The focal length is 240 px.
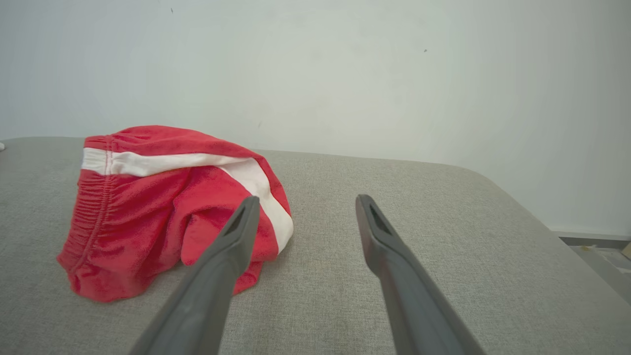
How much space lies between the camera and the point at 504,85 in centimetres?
56.8

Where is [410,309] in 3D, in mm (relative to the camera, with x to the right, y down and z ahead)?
(25, 30, 62)

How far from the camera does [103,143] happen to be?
16.8cm

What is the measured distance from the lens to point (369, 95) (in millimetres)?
590

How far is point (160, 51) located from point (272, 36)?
272mm

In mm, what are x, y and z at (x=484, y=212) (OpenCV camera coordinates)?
(245, 24, 340)

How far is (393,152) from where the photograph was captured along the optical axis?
659 millimetres

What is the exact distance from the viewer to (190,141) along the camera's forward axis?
7.60 inches

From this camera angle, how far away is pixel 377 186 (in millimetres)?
367

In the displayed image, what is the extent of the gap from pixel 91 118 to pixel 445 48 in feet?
3.04

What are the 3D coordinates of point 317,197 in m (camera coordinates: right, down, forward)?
(0.003, 0.002, 0.323)

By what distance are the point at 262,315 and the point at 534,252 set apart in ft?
1.04

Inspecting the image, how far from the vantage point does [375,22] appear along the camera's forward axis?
0.52 metres

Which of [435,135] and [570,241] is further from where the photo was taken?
[570,241]

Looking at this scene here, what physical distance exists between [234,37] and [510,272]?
0.66m

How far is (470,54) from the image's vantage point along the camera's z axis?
0.54m

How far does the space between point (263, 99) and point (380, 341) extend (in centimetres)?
57.9

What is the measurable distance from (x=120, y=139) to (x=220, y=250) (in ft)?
0.53

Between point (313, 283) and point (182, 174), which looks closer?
point (182, 174)

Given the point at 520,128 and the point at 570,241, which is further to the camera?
the point at 570,241

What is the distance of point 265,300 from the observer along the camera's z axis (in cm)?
20.2

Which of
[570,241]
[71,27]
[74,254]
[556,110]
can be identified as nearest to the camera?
[74,254]

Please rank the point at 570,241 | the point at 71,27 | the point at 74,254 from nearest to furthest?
the point at 74,254
the point at 71,27
the point at 570,241
